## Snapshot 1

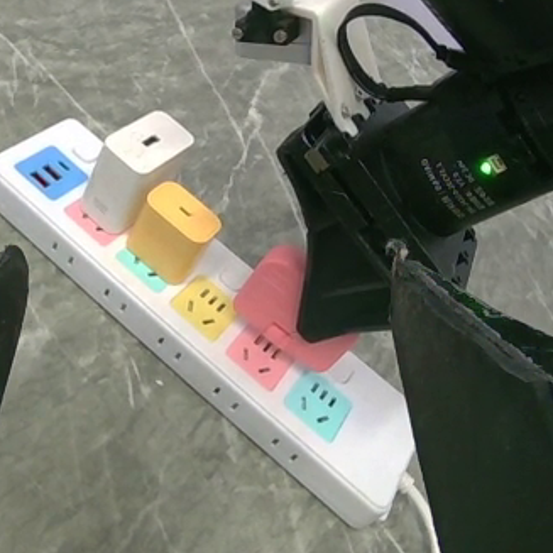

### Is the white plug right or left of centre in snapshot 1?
Left.

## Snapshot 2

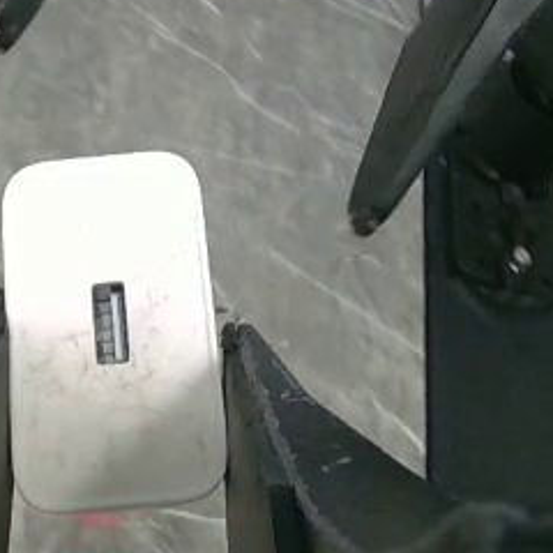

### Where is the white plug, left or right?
Left.

